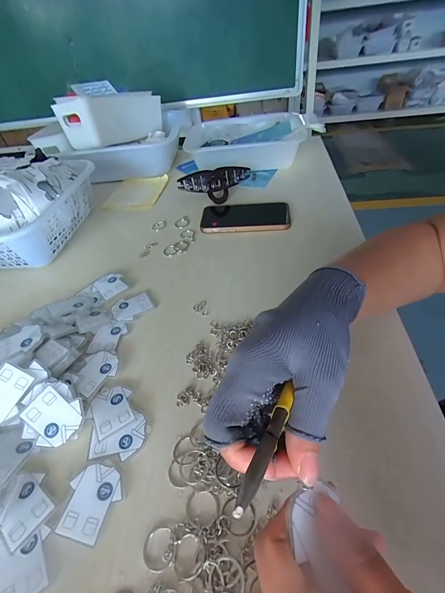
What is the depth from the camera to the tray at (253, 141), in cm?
65.2
